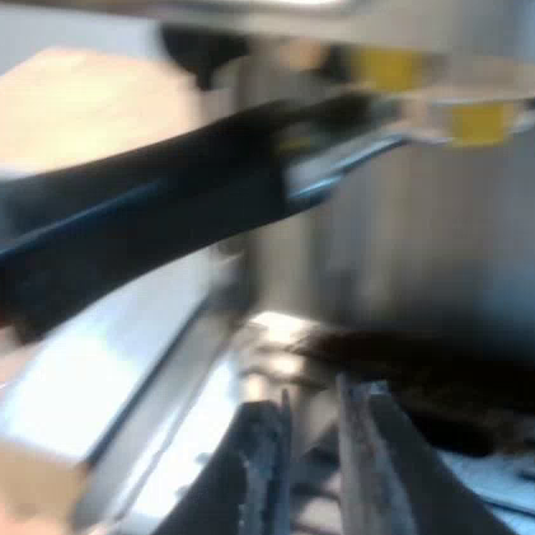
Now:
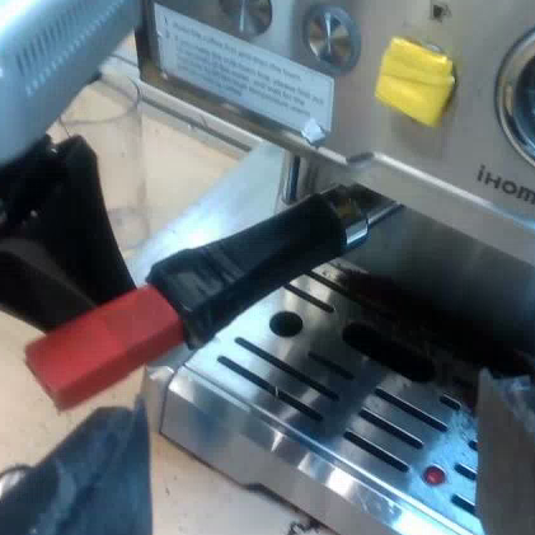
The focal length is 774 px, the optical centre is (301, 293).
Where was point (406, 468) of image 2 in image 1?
out of view
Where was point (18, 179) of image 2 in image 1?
out of view
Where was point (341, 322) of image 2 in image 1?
[339, 401]
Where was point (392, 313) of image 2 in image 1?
[405, 373]
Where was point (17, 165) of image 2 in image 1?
out of view
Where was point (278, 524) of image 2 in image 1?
out of view
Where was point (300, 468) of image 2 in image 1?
out of view
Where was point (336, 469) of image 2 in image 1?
out of view
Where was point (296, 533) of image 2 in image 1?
out of view
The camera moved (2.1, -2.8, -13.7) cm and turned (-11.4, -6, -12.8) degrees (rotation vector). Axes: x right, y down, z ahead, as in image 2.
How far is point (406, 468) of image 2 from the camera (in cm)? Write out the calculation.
In image 1: out of view, so can't triangulate
Depth ~ 38.3 cm
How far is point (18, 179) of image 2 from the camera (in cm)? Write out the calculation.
In image 1: out of view, so can't triangulate
Depth ~ 24.5 cm
